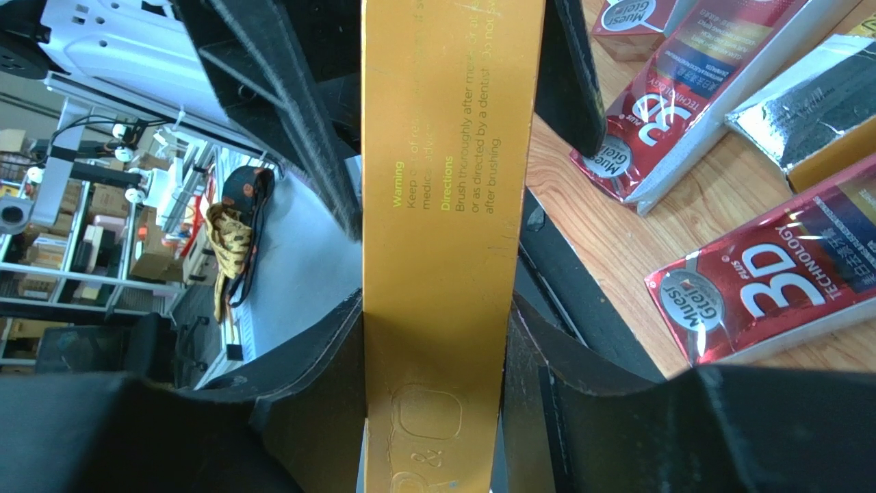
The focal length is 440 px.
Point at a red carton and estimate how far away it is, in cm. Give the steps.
Position in the image: (774, 286)
Edge pixels: (758, 217), (822, 334)
Apparent size = √((822 - 758)² + (334 - 217)²) = 133 px
Physical size ≈ 5.9 cm
Depth = focal length · physical size / apparent size = 440 · 5.9 / 133 = 19.5 cm
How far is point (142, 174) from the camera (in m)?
1.244
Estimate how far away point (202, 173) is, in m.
1.231
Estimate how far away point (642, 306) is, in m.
0.287
